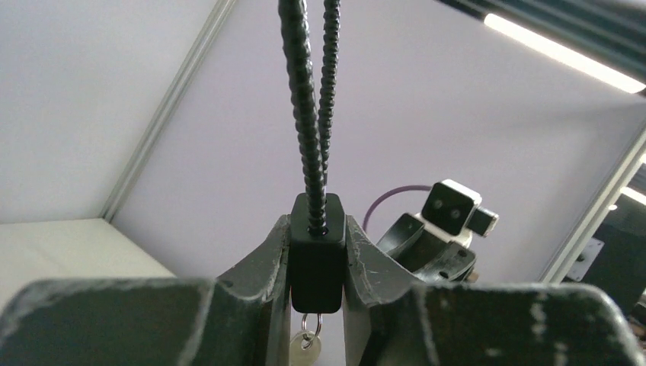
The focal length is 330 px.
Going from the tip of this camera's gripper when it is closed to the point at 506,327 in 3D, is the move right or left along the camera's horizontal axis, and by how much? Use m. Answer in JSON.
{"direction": "right", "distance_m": 0.021}

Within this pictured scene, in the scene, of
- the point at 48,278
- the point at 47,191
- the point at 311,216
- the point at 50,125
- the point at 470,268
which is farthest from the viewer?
the point at 47,191

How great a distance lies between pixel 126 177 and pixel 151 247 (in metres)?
0.21

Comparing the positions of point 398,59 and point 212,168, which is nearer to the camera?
point 398,59

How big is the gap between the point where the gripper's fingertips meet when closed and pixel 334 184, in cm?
66.5

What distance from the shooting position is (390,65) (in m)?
0.79

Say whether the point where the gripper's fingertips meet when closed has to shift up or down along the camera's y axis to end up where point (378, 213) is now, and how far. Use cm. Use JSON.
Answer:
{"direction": "down", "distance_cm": 5.3}

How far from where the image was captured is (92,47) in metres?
0.65

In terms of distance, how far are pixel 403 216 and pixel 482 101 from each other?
0.59 meters

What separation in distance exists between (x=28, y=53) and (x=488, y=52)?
3.009 ft

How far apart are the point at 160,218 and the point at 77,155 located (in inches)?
9.99

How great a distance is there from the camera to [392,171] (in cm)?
78.7

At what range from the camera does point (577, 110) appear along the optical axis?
71.2 centimetres

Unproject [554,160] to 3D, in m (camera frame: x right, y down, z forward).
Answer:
(0.508, -0.052, 0.719)

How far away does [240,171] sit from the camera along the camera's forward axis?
2.873 ft

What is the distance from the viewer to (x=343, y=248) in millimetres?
107

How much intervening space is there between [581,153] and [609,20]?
1.93m

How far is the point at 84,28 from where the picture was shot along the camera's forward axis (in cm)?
62.2

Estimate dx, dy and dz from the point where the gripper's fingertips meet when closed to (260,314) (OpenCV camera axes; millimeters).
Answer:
(-9, 6, -90)

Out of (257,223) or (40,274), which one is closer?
(40,274)

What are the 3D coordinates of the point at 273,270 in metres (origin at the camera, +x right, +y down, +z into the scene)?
(-0.014, 0.023, 0.087)

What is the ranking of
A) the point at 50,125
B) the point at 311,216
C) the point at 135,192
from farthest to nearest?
the point at 135,192 → the point at 50,125 → the point at 311,216

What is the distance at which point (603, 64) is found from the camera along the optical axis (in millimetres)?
2213

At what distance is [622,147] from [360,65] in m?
0.60

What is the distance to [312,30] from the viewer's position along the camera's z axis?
80.2 centimetres

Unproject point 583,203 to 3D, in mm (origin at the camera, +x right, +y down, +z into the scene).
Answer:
(561, 44, 706)

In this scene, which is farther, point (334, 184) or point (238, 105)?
point (238, 105)
